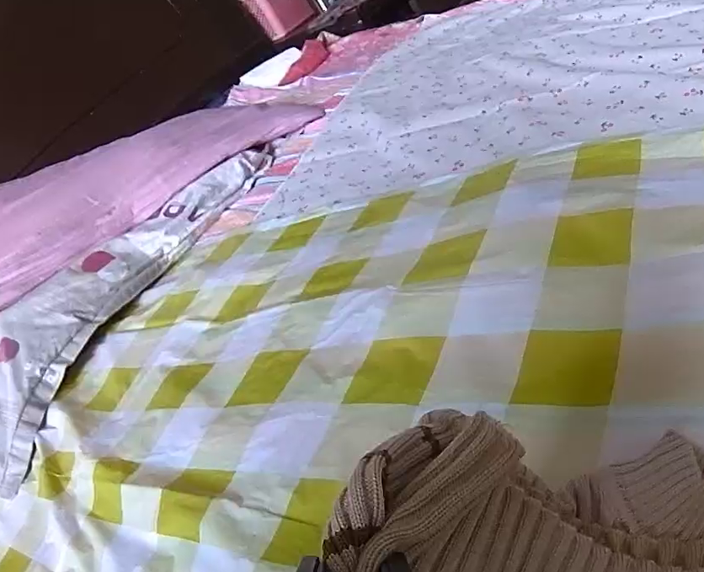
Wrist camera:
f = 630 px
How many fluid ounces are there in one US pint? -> There are 16 US fluid ounces in one US pint.
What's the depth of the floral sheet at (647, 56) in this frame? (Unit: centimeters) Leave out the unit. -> 60.7
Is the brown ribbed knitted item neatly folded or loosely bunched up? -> Loosely bunched up
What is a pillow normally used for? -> A pillow is normally used to support the head while a person rests or sleeps.
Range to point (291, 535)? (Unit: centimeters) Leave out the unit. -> 32.2
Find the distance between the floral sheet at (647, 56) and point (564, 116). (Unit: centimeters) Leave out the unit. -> 14.9
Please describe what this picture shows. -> The picture shows a bed spread with checked and floral fabrics, with a pillow and pink cloth at the left and a brown ribbed knitted item at the bottom.
